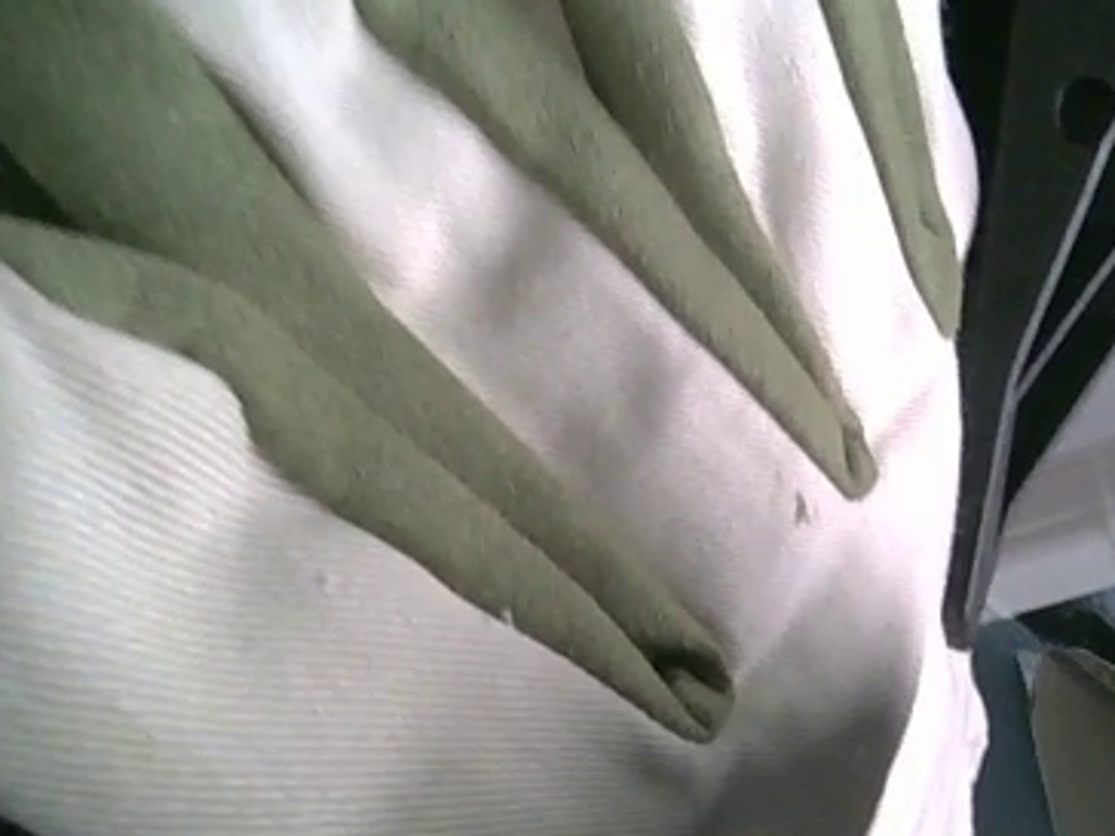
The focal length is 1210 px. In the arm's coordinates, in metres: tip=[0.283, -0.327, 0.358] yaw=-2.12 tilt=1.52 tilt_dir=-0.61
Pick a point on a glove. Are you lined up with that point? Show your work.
Glove: pixel (562, 711)
Spot straight below the gripper: (665, 672)
Error right in the image ≈ -0.040 m
Error up in the image ≈ -0.029 m
Image right, in the arm's axes = (cos(yaw), sin(yaw)) = (cos(-2.12), sin(-2.12)) = (-0.522, -0.853)
Image up, in the arm's axes = (-sin(yaw), cos(yaw)) = (0.853, -0.522)
Move = error right × image right + error up × image up = -0.040 × (-0.522, -0.853) + (-0.029) × (0.853, -0.522) = (-0.004, 0.049) m
Goal = tip + move = (0.283, -0.327) + (-0.004, 0.049) = (0.279, -0.278) m
Length of the move = √((-0.004)² + 0.049²) = 0.049 m
Lined up (within 0.02 m)? 0.049 ≥ 0.02, so no
